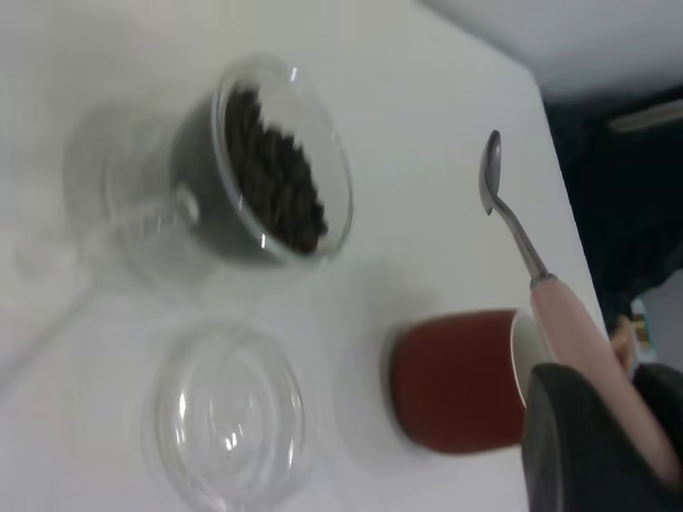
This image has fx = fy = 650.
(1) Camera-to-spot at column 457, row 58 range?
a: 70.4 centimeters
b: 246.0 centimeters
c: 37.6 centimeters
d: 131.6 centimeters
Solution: a
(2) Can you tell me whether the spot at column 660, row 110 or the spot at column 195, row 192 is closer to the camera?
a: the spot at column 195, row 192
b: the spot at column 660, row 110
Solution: a
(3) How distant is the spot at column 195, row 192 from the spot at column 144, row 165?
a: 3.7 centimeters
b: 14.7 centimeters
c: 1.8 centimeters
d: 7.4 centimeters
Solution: d
